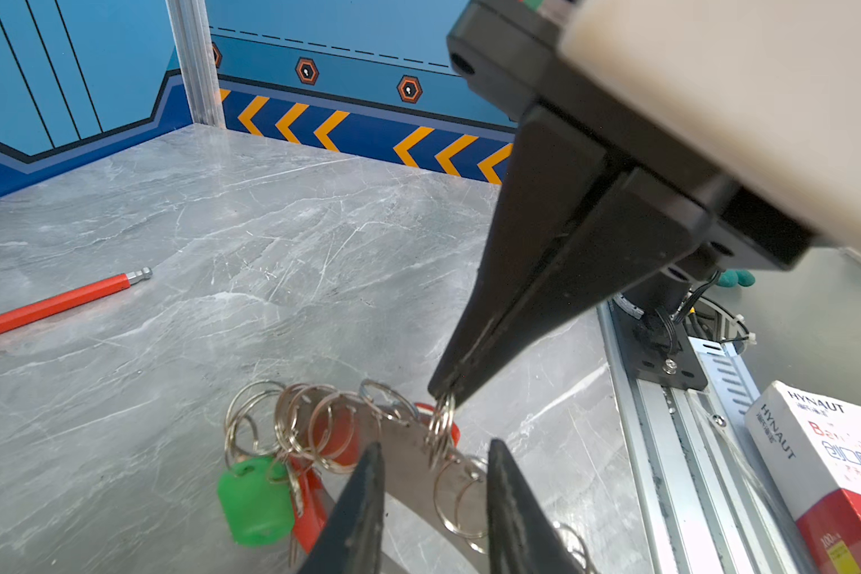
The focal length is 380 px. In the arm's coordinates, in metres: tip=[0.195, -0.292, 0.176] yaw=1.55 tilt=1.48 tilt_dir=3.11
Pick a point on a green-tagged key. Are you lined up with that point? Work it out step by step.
Green-tagged key: pixel (254, 499)
Spot straight below the gripper: below the picture
Gap right in the picture ≈ -0.056 m
Gap up in the picture ≈ 0.017 m
Picture right, in the arm's axes = (cos(yaw), sin(yaw)) = (cos(1.55), sin(1.55)) = (0.021, 1.000)
Picture up, in the arm's axes = (-sin(yaw), cos(yaw)) = (-1.000, 0.021)
Move = gap right × picture right + gap up × picture up = -0.056 × (0.021, 1.000) + 0.017 × (-1.000, 0.021) = (-0.018, -0.056) m
Goal = tip + move = (0.195, -0.292) + (-0.018, -0.056) = (0.177, -0.348) m
Length of the move = √((-0.018)² + (-0.056)²) = 0.059 m
Lined up (within 0.02 m)? 0.059 ≥ 0.02, so no
